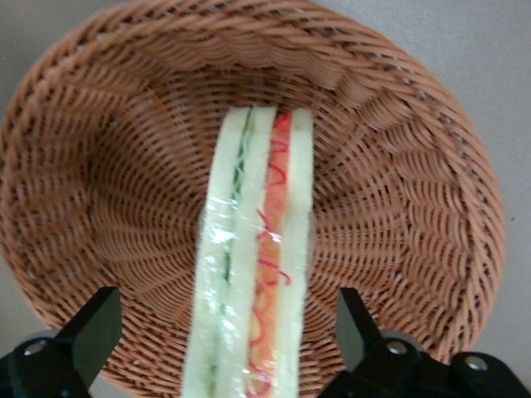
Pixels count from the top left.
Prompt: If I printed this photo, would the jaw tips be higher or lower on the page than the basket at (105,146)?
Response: Lower

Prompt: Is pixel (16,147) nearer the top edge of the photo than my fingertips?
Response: Yes

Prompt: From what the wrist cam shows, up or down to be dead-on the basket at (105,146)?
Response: Up

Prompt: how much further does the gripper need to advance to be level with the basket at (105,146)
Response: Approx. 0.088 m

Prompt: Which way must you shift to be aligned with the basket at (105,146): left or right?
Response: Left

